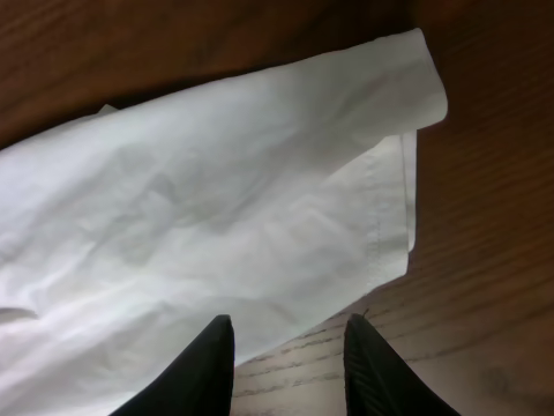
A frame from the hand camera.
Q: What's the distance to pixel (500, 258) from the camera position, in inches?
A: 7.4
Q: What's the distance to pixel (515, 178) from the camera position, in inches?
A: 7.1
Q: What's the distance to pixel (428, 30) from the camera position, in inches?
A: 6.9
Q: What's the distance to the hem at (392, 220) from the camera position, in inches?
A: 7.6
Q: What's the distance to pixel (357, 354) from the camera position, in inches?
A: 3.1
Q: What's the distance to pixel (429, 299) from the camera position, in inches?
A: 7.7
